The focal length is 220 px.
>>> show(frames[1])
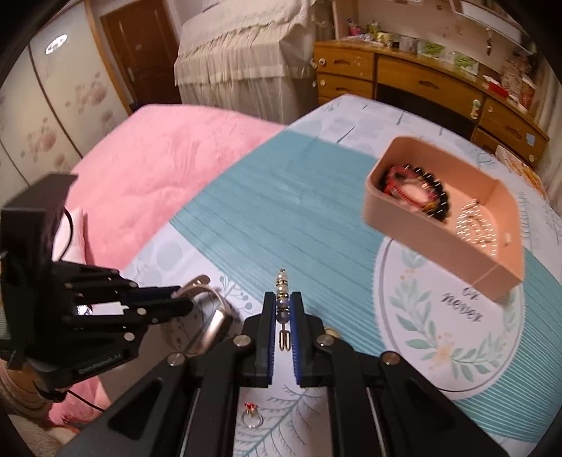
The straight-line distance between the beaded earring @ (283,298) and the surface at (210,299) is 9.1 cm.
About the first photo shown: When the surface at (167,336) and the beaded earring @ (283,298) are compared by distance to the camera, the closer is the beaded earring @ (283,298).
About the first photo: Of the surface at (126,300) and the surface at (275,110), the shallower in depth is the surface at (126,300).
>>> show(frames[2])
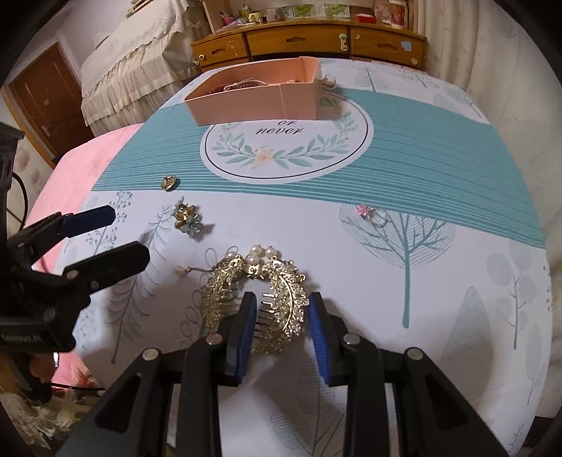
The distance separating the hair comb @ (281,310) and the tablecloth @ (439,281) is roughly 11.1 cm.
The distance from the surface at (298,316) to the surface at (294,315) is 0.3 cm.
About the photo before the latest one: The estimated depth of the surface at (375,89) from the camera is 74.8 cm.
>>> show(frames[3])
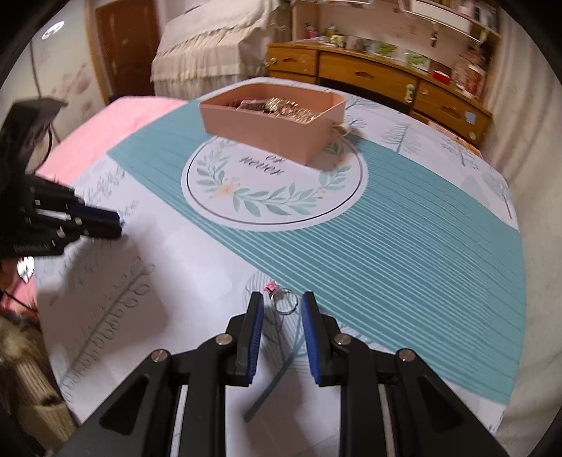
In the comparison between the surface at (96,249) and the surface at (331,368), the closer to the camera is the surface at (331,368).
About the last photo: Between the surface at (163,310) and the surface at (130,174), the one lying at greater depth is the surface at (130,174).
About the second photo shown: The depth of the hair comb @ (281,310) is 12.3 cm.
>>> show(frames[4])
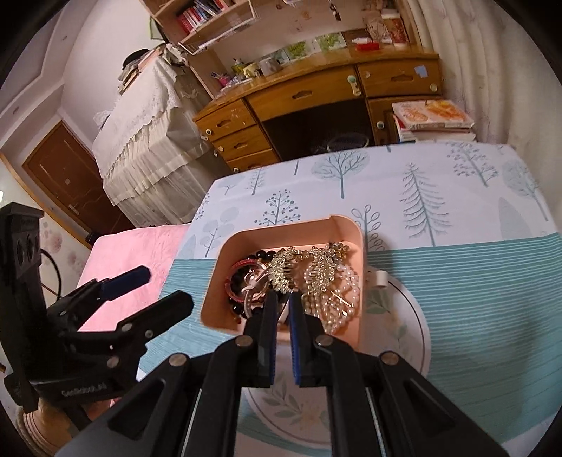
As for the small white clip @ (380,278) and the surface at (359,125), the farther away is the surface at (359,125).
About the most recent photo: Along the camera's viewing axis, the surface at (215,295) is 24.8 cm out.
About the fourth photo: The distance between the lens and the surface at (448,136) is 43.5 cm.
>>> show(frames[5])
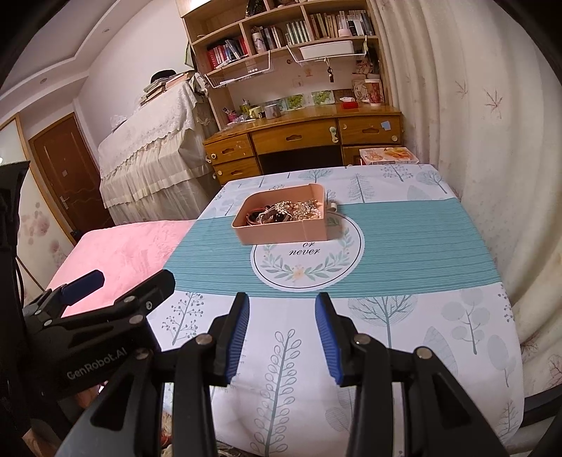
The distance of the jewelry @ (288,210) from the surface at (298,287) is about 17.5 cm.
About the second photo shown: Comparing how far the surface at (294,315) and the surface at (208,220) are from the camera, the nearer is the surface at (294,315).
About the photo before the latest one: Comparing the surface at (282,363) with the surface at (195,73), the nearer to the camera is the surface at (282,363).
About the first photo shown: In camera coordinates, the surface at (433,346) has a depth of 12.8 cm.
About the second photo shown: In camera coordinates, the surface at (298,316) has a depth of 11.8 cm.
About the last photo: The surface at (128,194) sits 156.4 cm from the camera.
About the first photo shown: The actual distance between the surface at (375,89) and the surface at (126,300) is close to 112.9 cm.
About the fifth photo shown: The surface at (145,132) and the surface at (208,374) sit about 185.0 cm from each other.
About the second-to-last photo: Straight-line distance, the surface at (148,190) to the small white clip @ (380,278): 169.9 cm.
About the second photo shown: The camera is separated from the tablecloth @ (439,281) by 11.9 cm.
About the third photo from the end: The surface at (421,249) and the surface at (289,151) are 15.9 cm apart.
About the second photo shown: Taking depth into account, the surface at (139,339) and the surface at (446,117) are 44.3 cm apart.
